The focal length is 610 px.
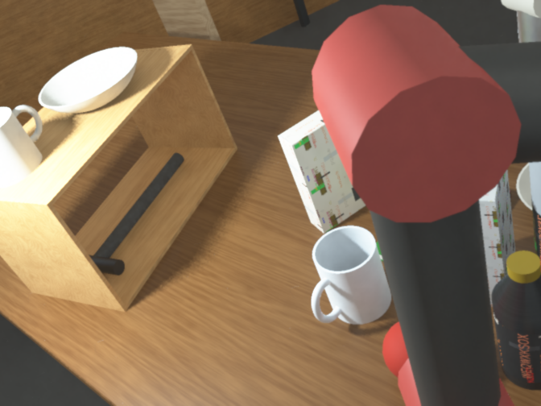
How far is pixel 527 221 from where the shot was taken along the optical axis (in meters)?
0.85

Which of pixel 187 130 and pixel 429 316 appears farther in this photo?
pixel 187 130

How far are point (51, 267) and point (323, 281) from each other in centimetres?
46.2

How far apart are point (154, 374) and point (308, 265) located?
0.27 metres

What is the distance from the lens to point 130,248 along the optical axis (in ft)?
3.53

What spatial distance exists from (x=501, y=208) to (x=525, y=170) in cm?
22.2

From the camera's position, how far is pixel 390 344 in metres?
0.70

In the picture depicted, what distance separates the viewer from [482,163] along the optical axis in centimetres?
31.9

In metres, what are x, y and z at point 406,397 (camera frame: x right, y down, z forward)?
(0.125, 0.179, 0.566)

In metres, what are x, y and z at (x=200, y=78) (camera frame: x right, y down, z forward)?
(-0.128, -0.227, 1.114)

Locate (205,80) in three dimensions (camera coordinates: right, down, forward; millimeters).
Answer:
(-118, -222, 1114)

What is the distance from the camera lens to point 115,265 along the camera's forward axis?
3.336 feet

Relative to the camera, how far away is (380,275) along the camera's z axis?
78.0cm

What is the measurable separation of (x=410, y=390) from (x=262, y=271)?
0.41 meters

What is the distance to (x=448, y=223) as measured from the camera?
0.36m

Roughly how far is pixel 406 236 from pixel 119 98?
0.74 metres

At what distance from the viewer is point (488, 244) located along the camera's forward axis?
693 mm

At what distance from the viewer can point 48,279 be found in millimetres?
1006

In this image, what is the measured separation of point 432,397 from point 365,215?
0.49 metres
